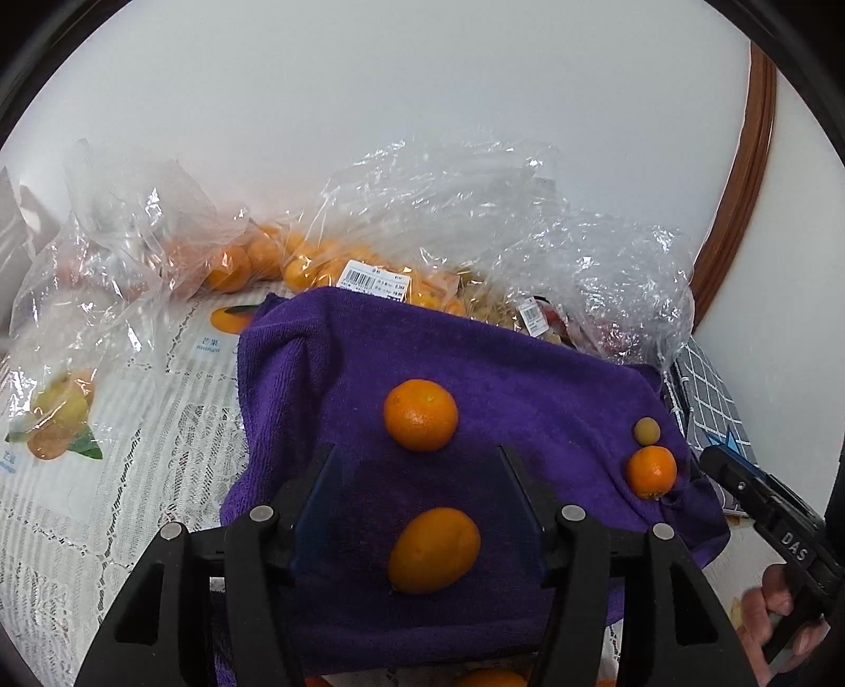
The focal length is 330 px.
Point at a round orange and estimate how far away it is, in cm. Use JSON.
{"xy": [420, 414], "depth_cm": 16.4}
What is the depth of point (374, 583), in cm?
11.3
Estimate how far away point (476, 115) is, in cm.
27.9
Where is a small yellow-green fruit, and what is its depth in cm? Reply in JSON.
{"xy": [646, 429], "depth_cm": 24.5}
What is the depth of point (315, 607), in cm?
9.6
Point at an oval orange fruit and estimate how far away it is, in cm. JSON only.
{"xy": [433, 550], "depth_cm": 10.9}
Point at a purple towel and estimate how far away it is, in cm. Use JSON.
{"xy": [518, 370], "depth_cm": 26.2}
